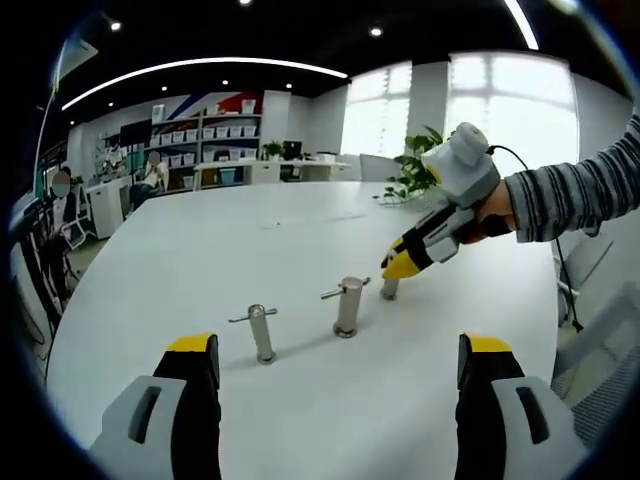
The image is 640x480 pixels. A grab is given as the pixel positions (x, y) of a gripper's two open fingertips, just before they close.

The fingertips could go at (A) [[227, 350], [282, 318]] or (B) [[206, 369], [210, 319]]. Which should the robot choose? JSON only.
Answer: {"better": "A", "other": "misses"}

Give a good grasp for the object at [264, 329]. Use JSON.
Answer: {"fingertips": [[244, 354], [271, 316]]}

